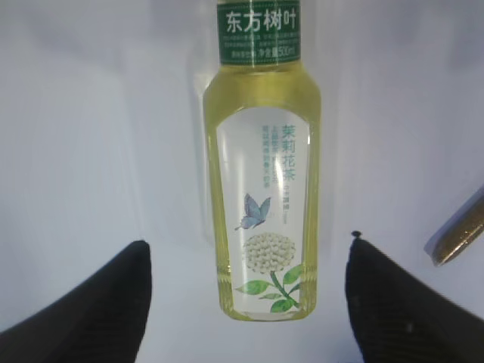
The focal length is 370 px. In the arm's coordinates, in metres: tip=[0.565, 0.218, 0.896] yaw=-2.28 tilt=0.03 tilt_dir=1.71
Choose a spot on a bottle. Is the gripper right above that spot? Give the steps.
Bottle: at (261, 98)
Where the gripper would land: (250, 183)
Gap right in the picture ≈ 0.005 m
Gap up in the picture ≈ 0.041 m
Picture right, in the arm's axes = (cos(yaw), sin(yaw)) = (cos(-2.28), sin(-2.28)) = (-0.651, -0.759)
Picture up, in the arm's axes = (-sin(yaw), cos(yaw)) = (0.759, -0.651)
Move = gap right * picture right + gap up * picture up = 0.005 * (-0.651, -0.759) + 0.041 * (0.759, -0.651) = (0.028, -0.030) m
Target = tip + move = (0.565, 0.218) + (0.028, -0.030) = (0.593, 0.188) m
Length of the move = sqrt(0.028^2 + (-0.030)^2) = 0.041 m
Lined up (within 0.02 m)? 0.041 >= 0.02, so no
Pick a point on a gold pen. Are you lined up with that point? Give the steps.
Gold pen: at (463, 231)
Where the gripper would land: (250, 183)
Gap right in the picture ≈ 0.142 m
Gap up in the picture ≈ -0.058 m
Picture right, in the arm's axes = (cos(yaw), sin(yaw)) = (cos(-2.28), sin(-2.28)) = (-0.651, -0.759)
Picture up, in the arm's axes = (-sin(yaw), cos(yaw)) = (0.759, -0.651)
Move = gap right * picture right + gap up * picture up = 0.142 * (-0.651, -0.759) + (-0.058) * (0.759, -0.651) = (-0.136, -0.070) m
Target = tip + move = (0.565, 0.218) + (-0.136, -0.070) = (0.429, 0.148) m
Length of the move = sqrt((-0.136)^2 + (-0.070)^2) = 0.153 m
Lined up (within 0.02 m)? 0.153 >= 0.02, so no
